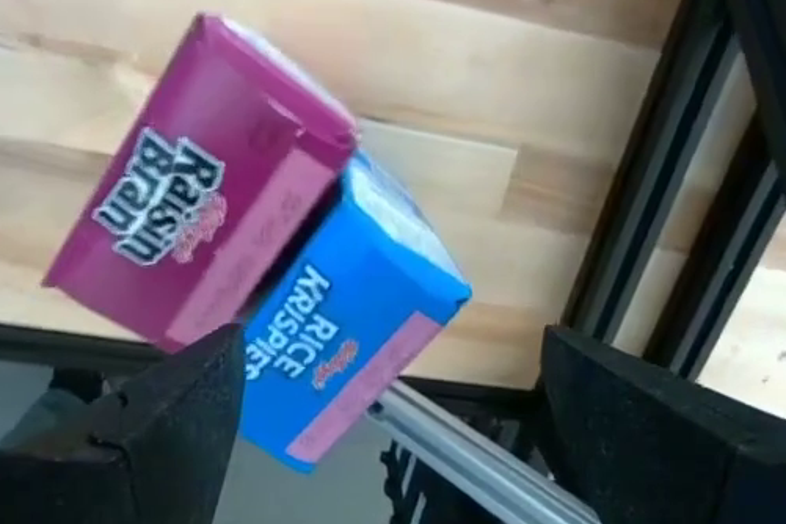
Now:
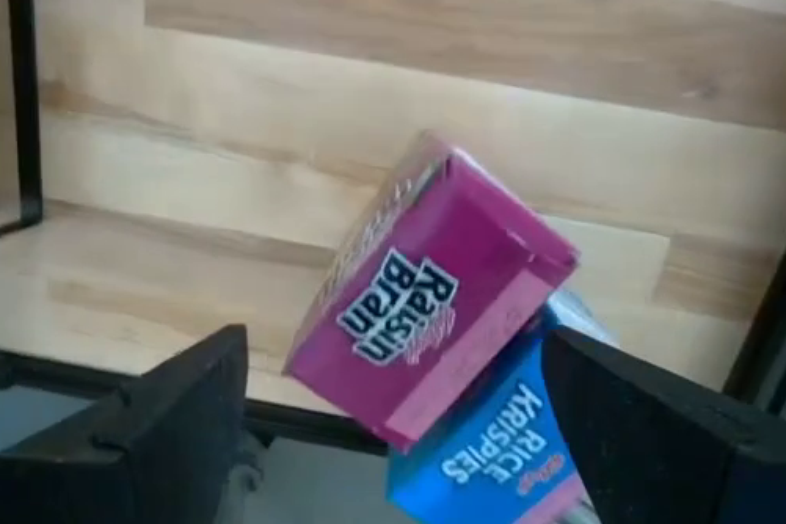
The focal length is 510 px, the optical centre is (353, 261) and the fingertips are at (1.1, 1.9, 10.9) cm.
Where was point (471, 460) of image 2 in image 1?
[260, 353]
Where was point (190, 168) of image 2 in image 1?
out of view
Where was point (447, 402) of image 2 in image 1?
[233, 306]
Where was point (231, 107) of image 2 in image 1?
out of view
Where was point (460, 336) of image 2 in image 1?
[234, 228]
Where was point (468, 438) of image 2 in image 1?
[255, 331]
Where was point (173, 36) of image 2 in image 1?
out of view
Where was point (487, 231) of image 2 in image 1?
[246, 102]
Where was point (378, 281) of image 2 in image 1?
[134, 168]
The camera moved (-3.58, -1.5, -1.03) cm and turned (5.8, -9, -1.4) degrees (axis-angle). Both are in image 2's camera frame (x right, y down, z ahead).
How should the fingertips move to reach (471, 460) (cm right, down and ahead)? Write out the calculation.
Match in image 1: (260, 353)
Lens distortion: small
With the camera's turn undone = (260, 353) rotated by (-5.8, 9, 1.4) degrees = (337, 404)
Parallax in x = 337 − 471 = -134 px
Pixels from centre = 337 − 353 = -16 px
Depth = (focal length × move right − pixels from centre × move ahead) ÷ parallax = (510 × (-3.58) − (-16) × (-1.03)) ÷ (-134) = (-1825.8 − 16.48) ÷ (-134) = -1842.28 ÷ (-134) = 13.7 cm
Right of the camera = (x − centre x) × depth ÷ focal length = (471 − 353) × 13.7 ÷ 510 = 3.2 cm
Down from the camera = (y − centre y) × depth ÷ focal length = (460 − 261) × 13.7 ÷ 510 = 5.3 cm
Offset = (right, down, depth) − fingertips = (3.2, 5.3, 13.7) − (1.1, 1.9, 10.9) = (2.1, 3.4, 2.8) cm
Would the fingertips close on that exact spot? no
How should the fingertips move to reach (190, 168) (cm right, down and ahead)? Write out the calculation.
Match in image 1: out of view, so can't triangulate
Estimated depth ≈ 24.8 cm
Right of the camera = (x − centre x) × depth ÷ focal length = (190 − 353) × 24.8 ÷ 510 = -7.9 cm
Down from the camera = (y − centre y) × depth ÷ focal length = (168 − 261) × 24.8 ÷ 510 = -4.5 cm
Offset = (right, down, depth) − fingertips = (-7.9, -4.5, 24.8) − (1.1, 1.9, 10.9) = (-9.0, -6.4, 13.9) cm
Would the fingertips close on that exact spot? no
